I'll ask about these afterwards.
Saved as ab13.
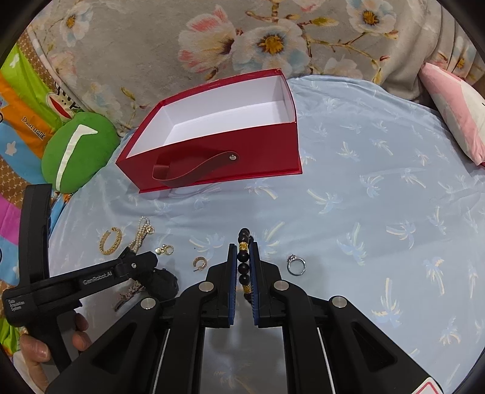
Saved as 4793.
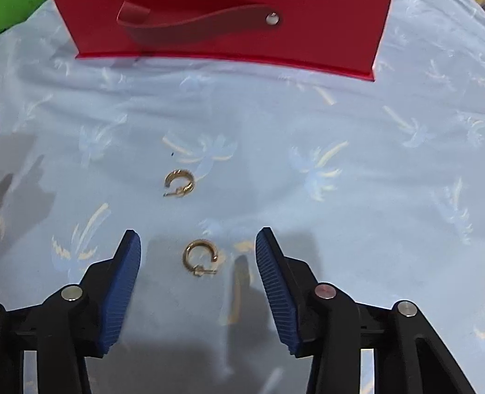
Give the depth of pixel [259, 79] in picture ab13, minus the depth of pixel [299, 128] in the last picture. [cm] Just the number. 17.0
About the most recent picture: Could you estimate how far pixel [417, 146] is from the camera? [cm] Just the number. 19.1
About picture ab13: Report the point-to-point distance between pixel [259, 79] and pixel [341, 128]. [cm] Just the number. 21.6
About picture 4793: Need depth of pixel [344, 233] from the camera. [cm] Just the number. 15.6
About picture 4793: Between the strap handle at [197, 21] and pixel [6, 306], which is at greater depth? strap handle at [197, 21]
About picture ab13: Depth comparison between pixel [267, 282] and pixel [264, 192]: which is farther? pixel [264, 192]
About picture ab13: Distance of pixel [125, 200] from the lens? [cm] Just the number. 35.4
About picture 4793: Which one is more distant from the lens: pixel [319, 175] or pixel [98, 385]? pixel [319, 175]
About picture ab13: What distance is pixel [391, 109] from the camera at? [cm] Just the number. 33.2
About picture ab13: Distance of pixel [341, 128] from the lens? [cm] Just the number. 33.4
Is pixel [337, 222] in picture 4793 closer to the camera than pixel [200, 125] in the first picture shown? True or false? True
